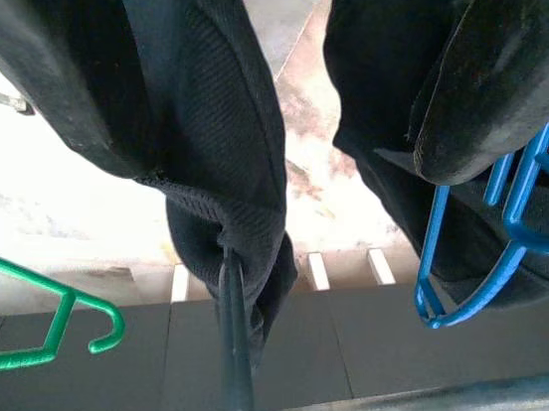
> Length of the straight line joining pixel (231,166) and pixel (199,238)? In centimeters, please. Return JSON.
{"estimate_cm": 2.3}
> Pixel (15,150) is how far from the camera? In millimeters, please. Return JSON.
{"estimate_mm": 960}
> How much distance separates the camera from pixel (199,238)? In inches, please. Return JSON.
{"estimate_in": 4.4}
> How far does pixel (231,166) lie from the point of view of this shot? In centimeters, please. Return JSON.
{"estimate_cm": 10.2}
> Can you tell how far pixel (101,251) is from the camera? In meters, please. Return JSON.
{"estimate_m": 1.186}
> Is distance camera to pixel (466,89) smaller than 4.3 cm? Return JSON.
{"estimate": false}
